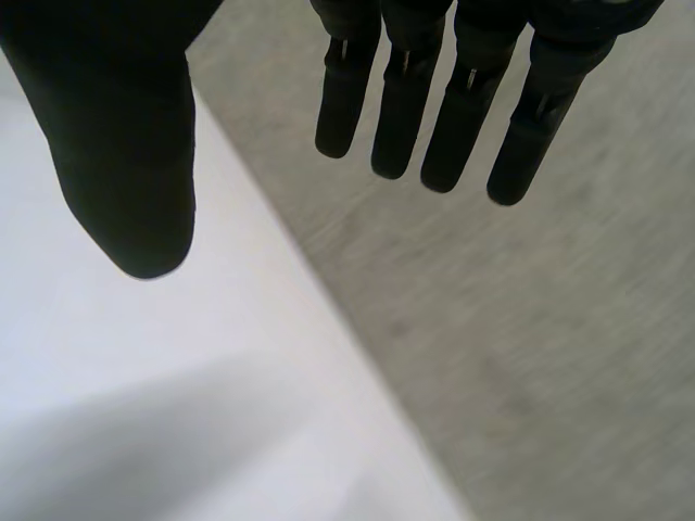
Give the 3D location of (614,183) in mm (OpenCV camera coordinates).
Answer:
(353, -95, 553)

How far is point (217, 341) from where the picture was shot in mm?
443

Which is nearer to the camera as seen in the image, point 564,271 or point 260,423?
point 260,423

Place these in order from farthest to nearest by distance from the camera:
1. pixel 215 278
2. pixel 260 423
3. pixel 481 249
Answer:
pixel 481 249 → pixel 215 278 → pixel 260 423

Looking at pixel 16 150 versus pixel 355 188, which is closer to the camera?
pixel 16 150

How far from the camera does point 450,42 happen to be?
0.645 metres

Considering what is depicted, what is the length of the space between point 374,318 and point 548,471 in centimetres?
32.3

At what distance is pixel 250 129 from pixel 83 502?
669 millimetres

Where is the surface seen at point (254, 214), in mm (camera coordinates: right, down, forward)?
(-147, -70, 708)

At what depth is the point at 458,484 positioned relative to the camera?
2.068 ft

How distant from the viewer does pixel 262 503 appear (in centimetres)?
36.1

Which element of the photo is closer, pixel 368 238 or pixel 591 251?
pixel 591 251

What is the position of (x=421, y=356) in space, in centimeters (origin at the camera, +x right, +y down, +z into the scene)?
(12.0, 15.3, 65.8)

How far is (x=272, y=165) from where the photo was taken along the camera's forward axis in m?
0.782

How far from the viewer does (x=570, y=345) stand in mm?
571

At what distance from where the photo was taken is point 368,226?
0.699 m

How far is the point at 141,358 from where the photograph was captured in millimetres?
358

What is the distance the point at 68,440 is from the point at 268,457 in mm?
177

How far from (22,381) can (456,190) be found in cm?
55.5

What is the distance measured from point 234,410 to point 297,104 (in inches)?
21.67

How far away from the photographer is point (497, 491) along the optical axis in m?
0.607

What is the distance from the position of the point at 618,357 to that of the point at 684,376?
0.231ft

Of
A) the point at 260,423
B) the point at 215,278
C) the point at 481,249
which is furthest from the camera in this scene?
the point at 481,249
